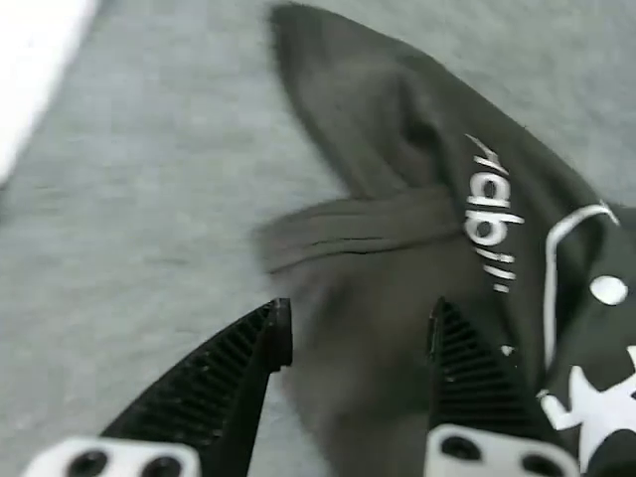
the spot at [41, 436] depth estimate (centimetres):
18
the spot at [475, 46] depth estimate (centimetres):
22
the spot at [124, 298] depth estimate (centimetres):
19
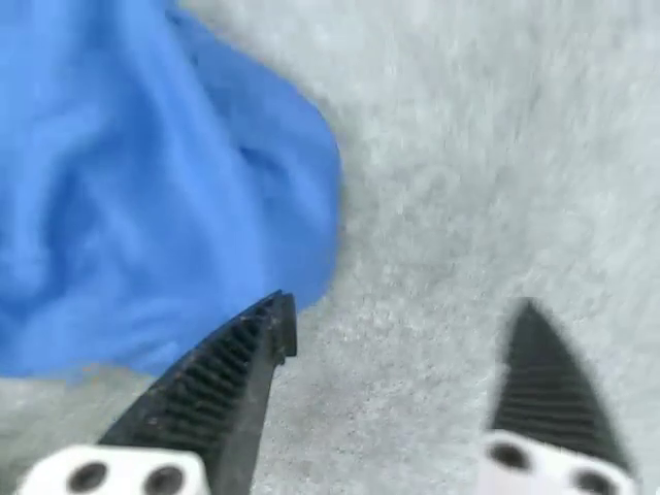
the spot at [439, 276] depth estimate (centimetres):
25
the spot at [28, 206] depth estimate (centimetres):
18
the spot at [651, 160] depth estimate (centimetres):
27
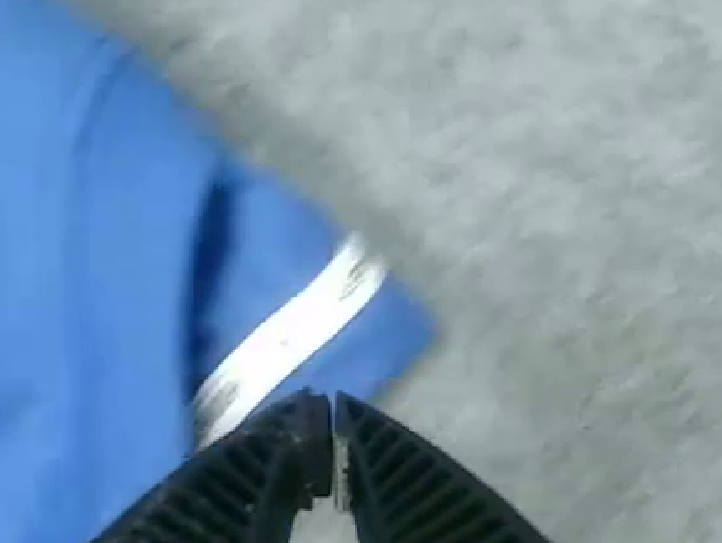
the spot at [134, 181] depth estimate (centimetres):
14
the spot at [481, 329] depth estimate (centimetres):
15
the spot at [513, 332] depth estimate (centimetres):
16
